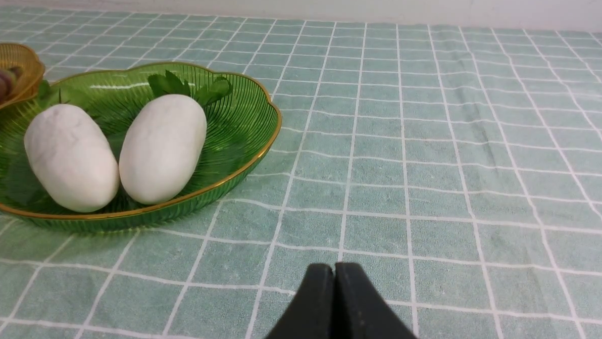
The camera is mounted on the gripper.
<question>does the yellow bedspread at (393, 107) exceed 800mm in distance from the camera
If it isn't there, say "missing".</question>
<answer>missing</answer>
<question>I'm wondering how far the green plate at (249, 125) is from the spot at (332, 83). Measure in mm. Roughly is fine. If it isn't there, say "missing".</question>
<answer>150mm</answer>
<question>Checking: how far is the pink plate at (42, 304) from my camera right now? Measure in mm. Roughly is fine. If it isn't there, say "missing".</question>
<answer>missing</answer>
